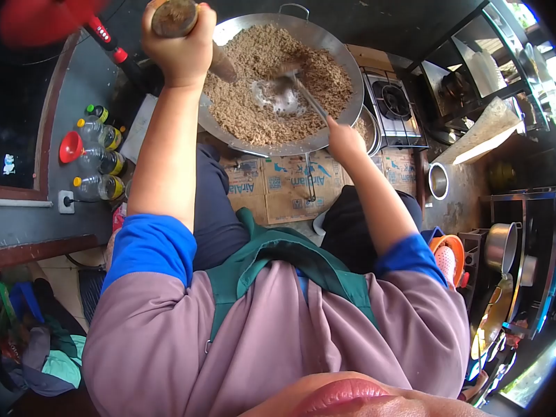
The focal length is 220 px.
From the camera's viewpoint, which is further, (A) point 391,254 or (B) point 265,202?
(B) point 265,202

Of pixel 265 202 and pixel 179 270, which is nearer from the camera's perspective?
pixel 179 270

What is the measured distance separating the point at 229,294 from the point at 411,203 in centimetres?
47.3

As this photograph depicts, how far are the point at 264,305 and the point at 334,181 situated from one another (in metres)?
0.80

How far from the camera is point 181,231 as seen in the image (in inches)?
10.34

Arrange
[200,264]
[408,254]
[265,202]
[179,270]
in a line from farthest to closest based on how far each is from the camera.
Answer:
[265,202], [200,264], [408,254], [179,270]

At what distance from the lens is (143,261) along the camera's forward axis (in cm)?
18.8

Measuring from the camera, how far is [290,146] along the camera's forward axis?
629mm

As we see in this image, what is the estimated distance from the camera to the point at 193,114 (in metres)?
0.24

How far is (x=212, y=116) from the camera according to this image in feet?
2.03

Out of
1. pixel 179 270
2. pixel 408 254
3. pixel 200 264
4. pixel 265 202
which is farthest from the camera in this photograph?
pixel 265 202

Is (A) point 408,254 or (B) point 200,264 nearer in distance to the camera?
(A) point 408,254

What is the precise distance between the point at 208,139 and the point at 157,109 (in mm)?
650

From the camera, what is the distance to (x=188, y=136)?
246 millimetres

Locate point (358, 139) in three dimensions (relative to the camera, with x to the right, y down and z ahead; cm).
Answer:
(17.2, -14.4, 41.3)

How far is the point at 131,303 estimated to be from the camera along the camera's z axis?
138 millimetres

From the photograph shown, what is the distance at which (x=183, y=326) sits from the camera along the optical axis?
14.4 cm

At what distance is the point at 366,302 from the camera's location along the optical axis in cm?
22.3

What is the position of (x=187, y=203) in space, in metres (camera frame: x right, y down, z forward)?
(-0.133, -0.008, 0.298)

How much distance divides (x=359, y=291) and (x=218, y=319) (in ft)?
0.57

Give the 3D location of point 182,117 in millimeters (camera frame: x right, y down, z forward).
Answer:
(-112, -109, 220)

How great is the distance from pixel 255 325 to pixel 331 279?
0.12 m

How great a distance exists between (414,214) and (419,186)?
0.68 meters
